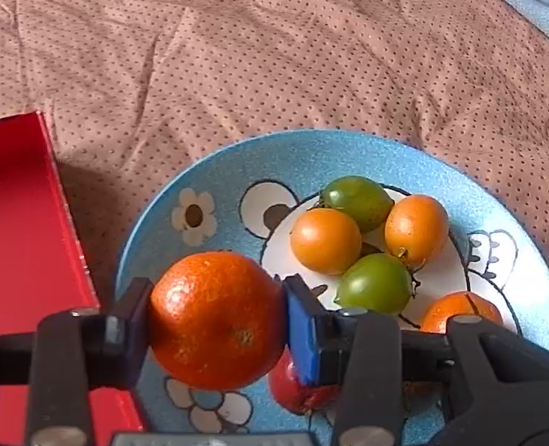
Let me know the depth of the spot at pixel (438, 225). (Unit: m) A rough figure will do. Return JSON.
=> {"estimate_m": 0.25}
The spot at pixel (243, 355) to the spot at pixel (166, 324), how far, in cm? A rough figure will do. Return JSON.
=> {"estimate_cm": 2}
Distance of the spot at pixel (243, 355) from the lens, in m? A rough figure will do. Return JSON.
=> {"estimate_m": 0.13}
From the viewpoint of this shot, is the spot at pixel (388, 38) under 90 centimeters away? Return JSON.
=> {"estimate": true}
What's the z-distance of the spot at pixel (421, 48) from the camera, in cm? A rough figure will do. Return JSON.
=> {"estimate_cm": 36}
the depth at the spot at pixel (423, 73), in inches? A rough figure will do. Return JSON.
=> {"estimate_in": 14}
